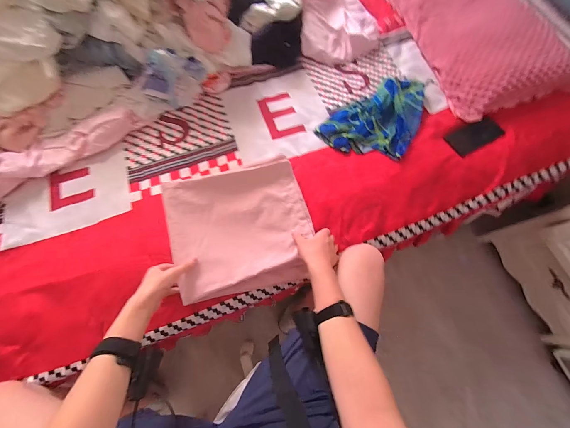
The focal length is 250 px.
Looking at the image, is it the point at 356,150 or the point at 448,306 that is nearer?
the point at 356,150

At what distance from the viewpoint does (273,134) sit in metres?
0.72

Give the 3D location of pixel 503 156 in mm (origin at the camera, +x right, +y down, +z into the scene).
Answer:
(608, -162, 687)

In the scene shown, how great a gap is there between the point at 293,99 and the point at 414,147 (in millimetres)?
387

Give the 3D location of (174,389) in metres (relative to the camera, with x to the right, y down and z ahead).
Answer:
(-0.395, 0.628, 0.887)

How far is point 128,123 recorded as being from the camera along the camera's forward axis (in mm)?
687

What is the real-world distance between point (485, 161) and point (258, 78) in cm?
71.1

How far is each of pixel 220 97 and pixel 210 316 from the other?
631mm

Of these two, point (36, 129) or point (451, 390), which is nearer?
point (36, 129)

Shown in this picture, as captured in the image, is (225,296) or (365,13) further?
(365,13)

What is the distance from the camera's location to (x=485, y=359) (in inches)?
37.84

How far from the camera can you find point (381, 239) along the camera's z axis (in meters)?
0.66

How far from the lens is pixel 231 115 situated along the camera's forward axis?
0.74m

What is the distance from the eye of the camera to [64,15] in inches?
24.01

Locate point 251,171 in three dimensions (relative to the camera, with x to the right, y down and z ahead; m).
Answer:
(-0.086, -0.110, 0.639)

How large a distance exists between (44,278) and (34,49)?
55.9 centimetres

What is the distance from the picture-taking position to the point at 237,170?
64.5 cm

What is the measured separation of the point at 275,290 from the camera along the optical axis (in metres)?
0.62

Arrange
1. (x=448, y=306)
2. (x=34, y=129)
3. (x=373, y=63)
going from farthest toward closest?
(x=448, y=306) → (x=373, y=63) → (x=34, y=129)

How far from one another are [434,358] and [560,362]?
412 mm

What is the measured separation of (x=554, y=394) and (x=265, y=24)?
5.265 ft

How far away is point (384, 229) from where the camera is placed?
657 mm

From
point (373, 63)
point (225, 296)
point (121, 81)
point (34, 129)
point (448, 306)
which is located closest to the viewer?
point (225, 296)
